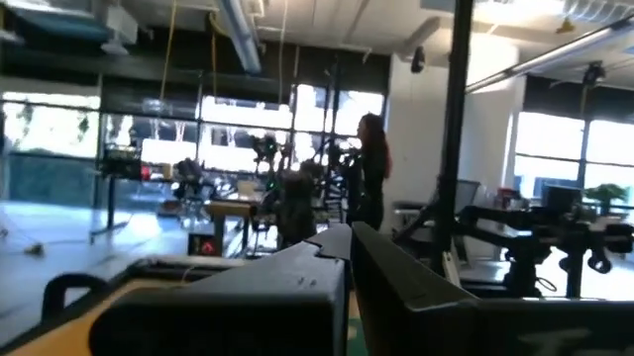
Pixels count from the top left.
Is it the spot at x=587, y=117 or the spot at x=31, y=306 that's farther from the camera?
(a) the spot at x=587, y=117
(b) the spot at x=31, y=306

a

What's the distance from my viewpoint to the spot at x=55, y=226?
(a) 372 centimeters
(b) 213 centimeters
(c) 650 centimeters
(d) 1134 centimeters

a

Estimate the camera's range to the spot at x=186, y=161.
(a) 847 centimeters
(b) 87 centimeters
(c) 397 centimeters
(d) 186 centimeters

c

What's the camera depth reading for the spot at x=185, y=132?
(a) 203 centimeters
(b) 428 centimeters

b

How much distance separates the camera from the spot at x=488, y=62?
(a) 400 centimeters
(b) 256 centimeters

a

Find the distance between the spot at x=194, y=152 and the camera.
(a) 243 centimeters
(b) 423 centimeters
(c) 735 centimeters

b

